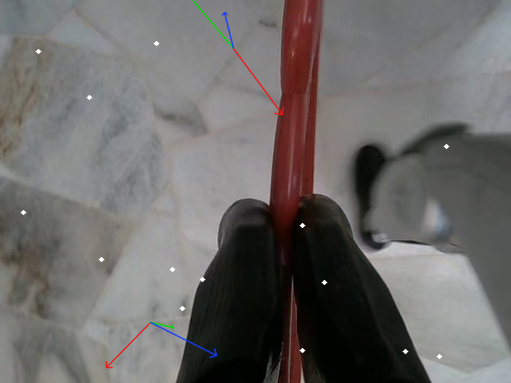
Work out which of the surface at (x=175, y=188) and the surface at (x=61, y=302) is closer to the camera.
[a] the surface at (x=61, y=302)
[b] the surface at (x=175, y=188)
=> b
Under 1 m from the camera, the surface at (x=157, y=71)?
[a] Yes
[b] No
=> a
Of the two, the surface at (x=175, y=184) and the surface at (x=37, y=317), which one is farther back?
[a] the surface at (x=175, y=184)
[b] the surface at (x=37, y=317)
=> b
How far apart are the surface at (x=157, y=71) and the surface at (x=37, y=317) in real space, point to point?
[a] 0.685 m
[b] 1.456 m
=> a
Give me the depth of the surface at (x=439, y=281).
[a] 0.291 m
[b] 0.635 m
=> b
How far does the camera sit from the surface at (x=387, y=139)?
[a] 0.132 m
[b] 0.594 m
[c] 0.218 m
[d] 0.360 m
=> b
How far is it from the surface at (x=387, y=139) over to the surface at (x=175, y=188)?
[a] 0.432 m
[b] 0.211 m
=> a
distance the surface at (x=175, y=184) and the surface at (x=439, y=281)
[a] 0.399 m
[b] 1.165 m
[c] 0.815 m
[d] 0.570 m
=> d
